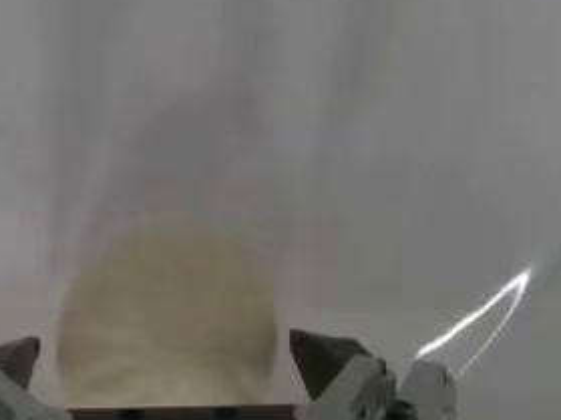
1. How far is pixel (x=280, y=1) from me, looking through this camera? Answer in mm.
about 252 mm
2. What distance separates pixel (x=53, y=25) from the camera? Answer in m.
about 0.225 m
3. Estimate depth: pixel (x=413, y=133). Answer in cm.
about 27.3 cm
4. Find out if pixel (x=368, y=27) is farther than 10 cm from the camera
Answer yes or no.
yes
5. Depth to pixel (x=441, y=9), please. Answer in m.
about 0.268 m
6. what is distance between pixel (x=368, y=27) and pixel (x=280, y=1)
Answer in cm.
about 3.6 cm
